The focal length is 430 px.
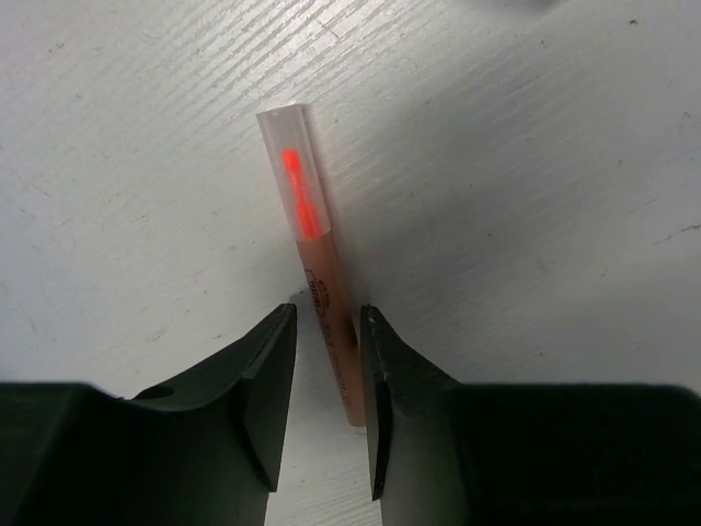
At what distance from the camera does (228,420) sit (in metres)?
0.065

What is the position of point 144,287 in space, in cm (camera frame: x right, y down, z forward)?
(-7.2, 0.7, 15.6)

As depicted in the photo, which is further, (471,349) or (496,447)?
(471,349)

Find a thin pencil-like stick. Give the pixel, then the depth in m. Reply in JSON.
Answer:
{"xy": [319, 275], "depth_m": 0.141}

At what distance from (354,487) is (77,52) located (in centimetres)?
19.0

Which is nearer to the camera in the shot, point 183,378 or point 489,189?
point 183,378

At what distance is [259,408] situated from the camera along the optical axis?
0.087m

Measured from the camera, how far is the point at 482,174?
0.417 ft

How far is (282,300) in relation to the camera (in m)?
0.152

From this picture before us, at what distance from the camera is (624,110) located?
0.381 feet

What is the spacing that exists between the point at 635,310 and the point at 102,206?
181 mm

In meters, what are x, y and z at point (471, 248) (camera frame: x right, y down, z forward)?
(0.041, -0.006, 0.137)

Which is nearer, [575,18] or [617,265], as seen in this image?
[575,18]

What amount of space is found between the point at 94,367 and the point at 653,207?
20.8cm

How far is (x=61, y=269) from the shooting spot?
0.156 metres

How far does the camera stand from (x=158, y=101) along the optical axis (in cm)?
12.8

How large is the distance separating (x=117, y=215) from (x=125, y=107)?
0.118 ft

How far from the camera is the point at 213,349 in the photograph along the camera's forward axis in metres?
0.164
